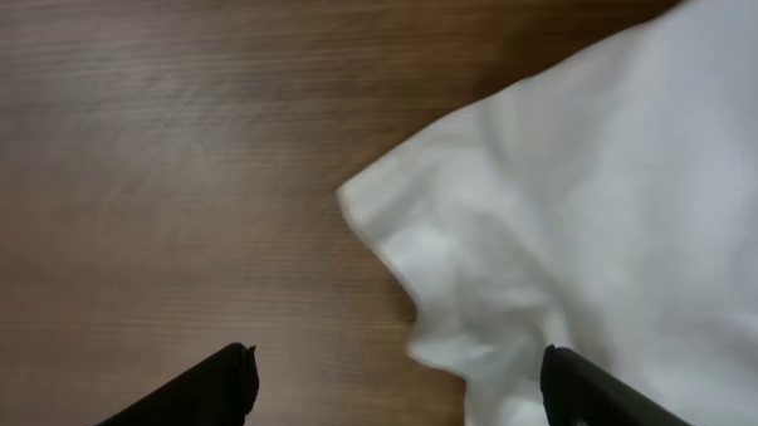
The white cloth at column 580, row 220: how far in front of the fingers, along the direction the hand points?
Around 1.5 inches forward.

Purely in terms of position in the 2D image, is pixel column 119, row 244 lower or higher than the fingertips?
In the 2D image, pixel column 119, row 244 appears higher than the fingertips.

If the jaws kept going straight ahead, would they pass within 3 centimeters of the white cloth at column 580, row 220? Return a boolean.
False

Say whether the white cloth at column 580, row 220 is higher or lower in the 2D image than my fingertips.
In the 2D image, the white cloth at column 580, row 220 appears higher than the fingertips.

